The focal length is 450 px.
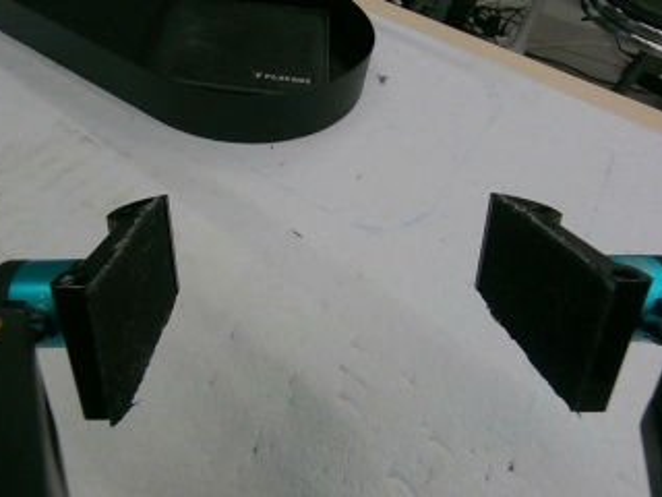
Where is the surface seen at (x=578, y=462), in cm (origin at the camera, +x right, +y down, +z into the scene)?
(8.4, 7.3, 16.1)

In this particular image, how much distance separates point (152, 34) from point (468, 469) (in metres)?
0.288

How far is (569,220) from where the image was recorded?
23.8 centimetres

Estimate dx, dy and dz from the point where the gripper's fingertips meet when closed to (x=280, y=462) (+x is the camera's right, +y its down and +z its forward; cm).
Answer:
(-1.5, 6.2, 3.0)

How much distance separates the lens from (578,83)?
0.350 meters

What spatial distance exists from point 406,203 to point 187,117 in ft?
0.395

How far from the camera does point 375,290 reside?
7.52 inches

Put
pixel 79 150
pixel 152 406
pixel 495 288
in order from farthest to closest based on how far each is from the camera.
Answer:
pixel 79 150 > pixel 152 406 > pixel 495 288

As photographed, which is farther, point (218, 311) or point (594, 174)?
point (594, 174)

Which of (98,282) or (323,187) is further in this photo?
(323,187)

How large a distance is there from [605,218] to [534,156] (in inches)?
2.01

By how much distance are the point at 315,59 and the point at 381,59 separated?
6.3 centimetres

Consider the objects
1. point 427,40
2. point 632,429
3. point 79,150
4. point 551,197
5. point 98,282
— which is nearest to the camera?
point 98,282

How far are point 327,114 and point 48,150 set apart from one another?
0.145m

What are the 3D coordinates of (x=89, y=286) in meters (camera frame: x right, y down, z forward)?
(-0.039, 0.006, 0.069)

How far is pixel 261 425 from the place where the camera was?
149mm

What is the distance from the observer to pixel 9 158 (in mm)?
204

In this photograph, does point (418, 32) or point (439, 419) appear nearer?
point (439, 419)

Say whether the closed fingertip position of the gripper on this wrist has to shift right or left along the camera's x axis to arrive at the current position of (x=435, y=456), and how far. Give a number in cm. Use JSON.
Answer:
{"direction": "right", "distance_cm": 3.6}

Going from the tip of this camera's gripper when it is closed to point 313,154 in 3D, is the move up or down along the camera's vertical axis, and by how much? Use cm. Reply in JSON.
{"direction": "up", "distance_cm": 5.7}

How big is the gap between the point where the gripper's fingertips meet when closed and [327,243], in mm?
91

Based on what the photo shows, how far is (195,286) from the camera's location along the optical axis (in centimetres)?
17.8

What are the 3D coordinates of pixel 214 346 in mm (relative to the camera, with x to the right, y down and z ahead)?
(-43, 36, 163)

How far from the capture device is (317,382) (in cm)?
16.2

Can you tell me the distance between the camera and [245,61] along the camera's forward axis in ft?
0.852

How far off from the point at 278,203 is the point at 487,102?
16.6 centimetres

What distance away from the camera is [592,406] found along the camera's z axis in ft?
0.278
